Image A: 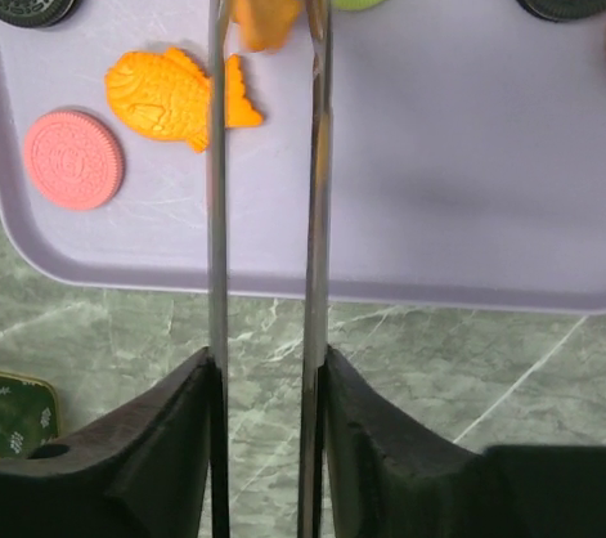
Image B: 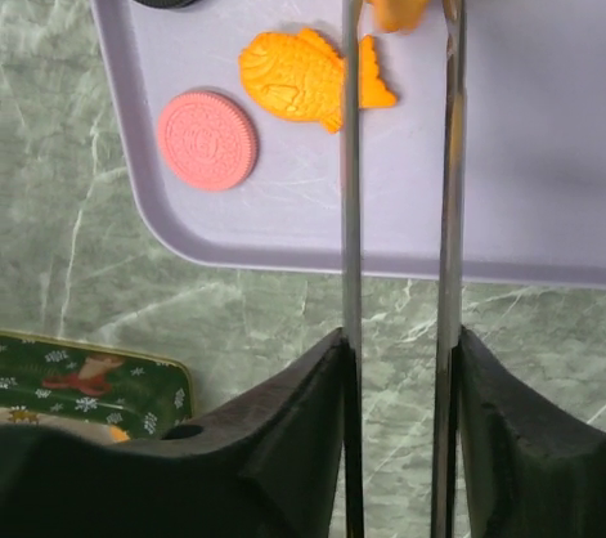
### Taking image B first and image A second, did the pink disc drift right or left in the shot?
left

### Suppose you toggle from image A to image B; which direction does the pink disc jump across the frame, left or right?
right

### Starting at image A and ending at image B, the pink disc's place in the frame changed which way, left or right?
right

